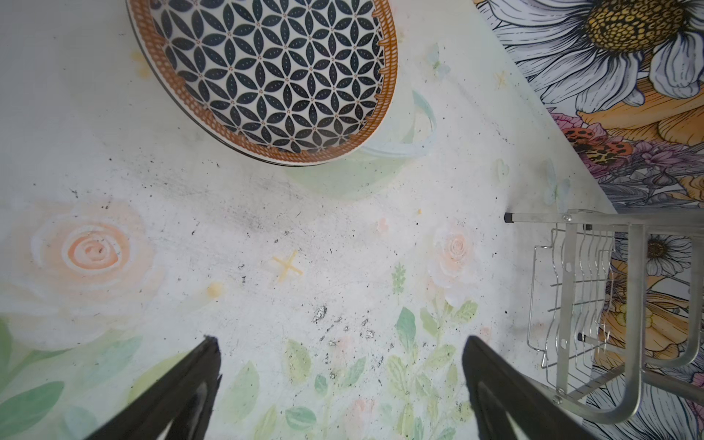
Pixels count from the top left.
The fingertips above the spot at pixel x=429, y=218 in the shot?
No.
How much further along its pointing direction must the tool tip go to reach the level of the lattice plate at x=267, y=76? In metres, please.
Still 0.173 m.
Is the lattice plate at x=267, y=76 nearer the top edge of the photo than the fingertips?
Yes.
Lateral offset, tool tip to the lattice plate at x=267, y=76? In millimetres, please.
Just about 61 mm to the left.
